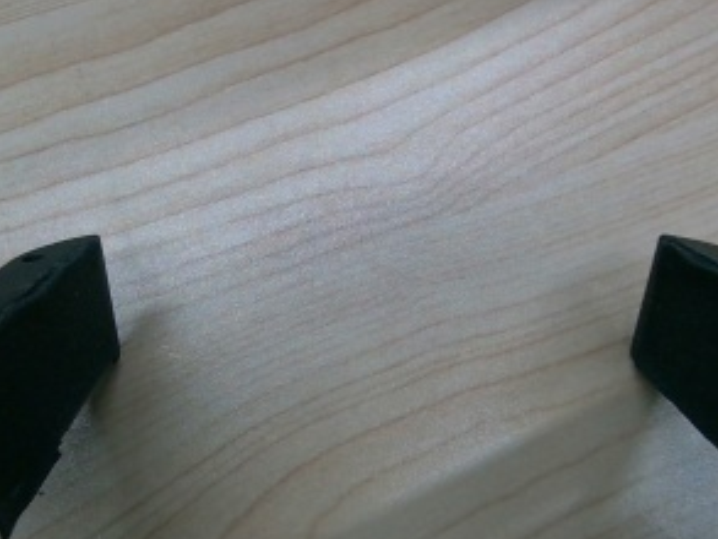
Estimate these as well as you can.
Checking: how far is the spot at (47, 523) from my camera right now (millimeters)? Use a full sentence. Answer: The depth of the spot at (47, 523) is 85 millimeters.
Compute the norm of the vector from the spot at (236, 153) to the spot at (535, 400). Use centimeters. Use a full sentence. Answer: The actual distance between the spot at (236, 153) and the spot at (535, 400) is close to 7.7 centimeters.
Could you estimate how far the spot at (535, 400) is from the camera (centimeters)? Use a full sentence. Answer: The spot at (535, 400) has a depth from the camera of 9.7 centimeters.
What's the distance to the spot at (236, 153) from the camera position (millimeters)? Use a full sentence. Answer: The spot at (236, 153) is at a depth of 113 millimeters.
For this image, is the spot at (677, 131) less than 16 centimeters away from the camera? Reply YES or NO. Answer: YES
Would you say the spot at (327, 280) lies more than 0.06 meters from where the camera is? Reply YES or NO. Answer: YES
